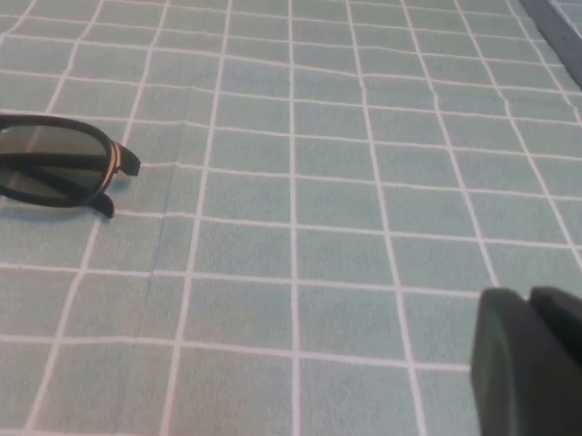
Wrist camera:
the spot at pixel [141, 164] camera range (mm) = 368
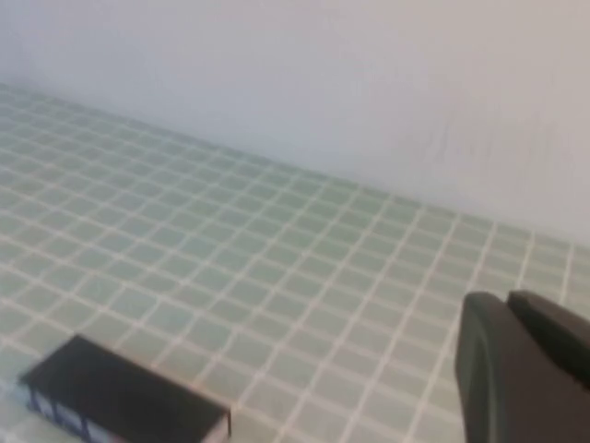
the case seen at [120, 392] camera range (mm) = 462
